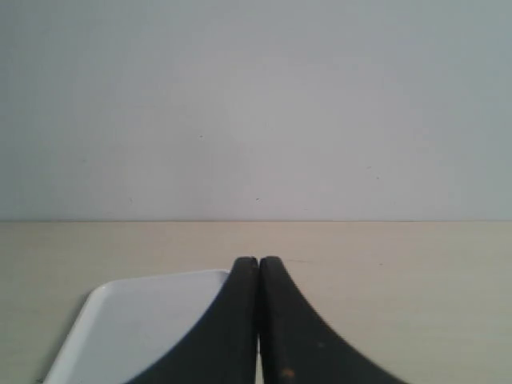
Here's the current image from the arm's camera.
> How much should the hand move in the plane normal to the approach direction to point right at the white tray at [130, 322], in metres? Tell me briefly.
You'd move 0.148 m left and 0.260 m down.
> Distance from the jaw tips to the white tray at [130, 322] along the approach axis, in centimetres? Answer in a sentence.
Along the tool axis, the white tray at [130, 322] sits beyond the tool tip by 29.1 cm.
